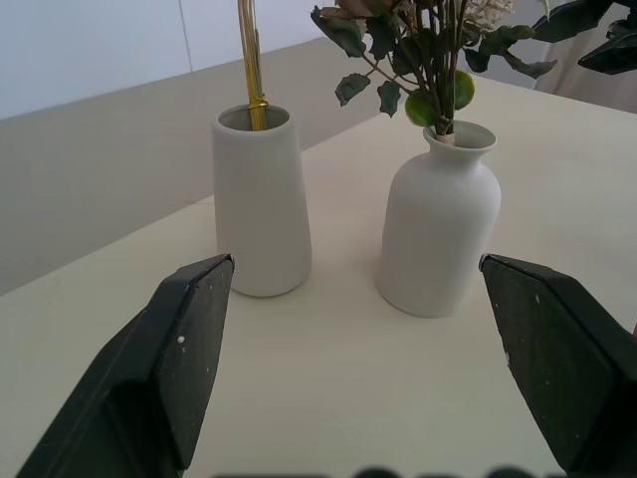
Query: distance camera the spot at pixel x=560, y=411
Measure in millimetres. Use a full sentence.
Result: The spot at pixel x=560, y=411 appears at a camera distance of 71 millimetres.
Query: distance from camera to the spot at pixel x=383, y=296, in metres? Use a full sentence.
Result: Relative to the camera, the spot at pixel x=383, y=296 sits at a depth of 0.33 metres.
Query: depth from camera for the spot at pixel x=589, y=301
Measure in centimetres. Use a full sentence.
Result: The z-distance from the camera to the spot at pixel x=589, y=301 is 7 centimetres.
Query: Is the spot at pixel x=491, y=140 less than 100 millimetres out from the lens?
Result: Nope
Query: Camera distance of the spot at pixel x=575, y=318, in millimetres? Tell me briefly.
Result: The depth of the spot at pixel x=575, y=318 is 68 millimetres.
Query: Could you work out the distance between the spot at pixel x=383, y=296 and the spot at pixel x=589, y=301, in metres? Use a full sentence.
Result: Measured in 3D, the distance from the spot at pixel x=383, y=296 to the spot at pixel x=589, y=301 is 0.26 metres.
